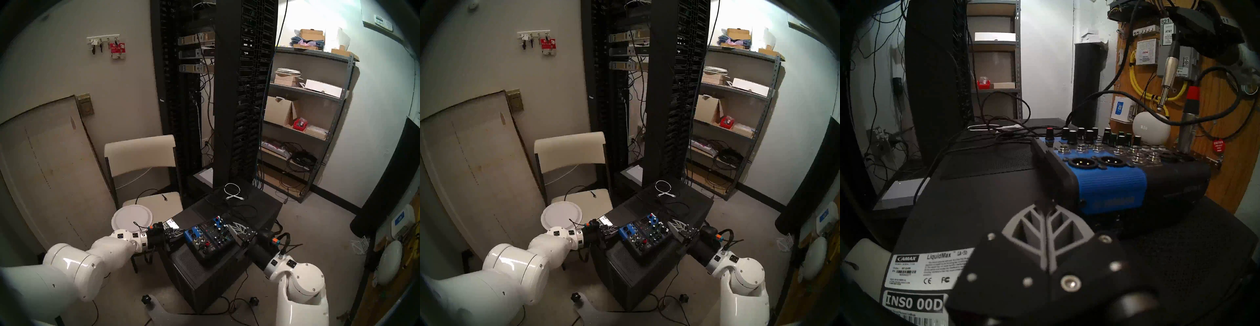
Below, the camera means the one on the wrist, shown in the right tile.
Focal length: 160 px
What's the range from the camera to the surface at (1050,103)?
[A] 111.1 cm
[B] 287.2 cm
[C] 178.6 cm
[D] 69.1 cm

[C] 178.6 cm

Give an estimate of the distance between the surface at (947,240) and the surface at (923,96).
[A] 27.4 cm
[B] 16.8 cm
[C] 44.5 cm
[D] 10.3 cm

[C] 44.5 cm

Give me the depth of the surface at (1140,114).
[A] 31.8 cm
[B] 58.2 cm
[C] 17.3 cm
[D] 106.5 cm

[D] 106.5 cm

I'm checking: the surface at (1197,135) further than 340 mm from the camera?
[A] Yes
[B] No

[A] Yes

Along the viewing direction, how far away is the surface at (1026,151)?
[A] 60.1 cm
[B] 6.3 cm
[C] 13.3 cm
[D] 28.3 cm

[D] 28.3 cm

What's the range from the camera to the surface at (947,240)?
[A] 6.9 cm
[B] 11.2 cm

[B] 11.2 cm

